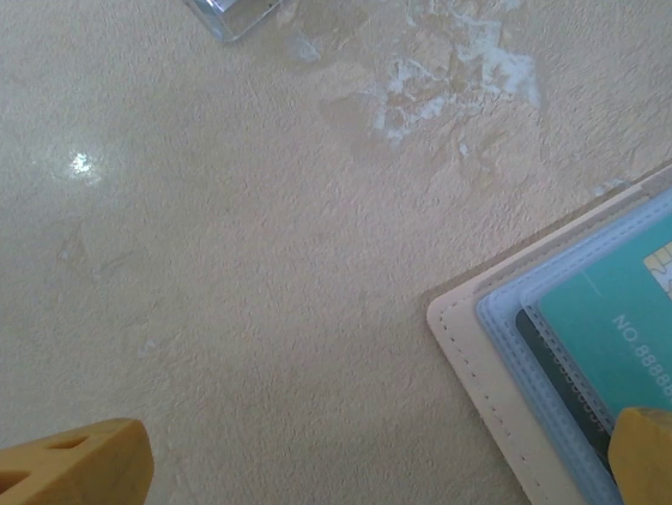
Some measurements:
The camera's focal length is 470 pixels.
Input: If only the left half of the picture were blacked out, would the black VIP card located at x=581, y=410 be mostly blacked out too?
Output: No.
Input: If you slide a sheet of paper up over the printed photo from its bottom edge, which of the teal credit card located at x=658, y=320 or the black VIP card located at x=581, y=410 gets hidden first?
Output: The black VIP card.
Input: If the gripper moved a little to the right in this view, would it get closer to the teal credit card located at x=658, y=320?
Output: Yes.
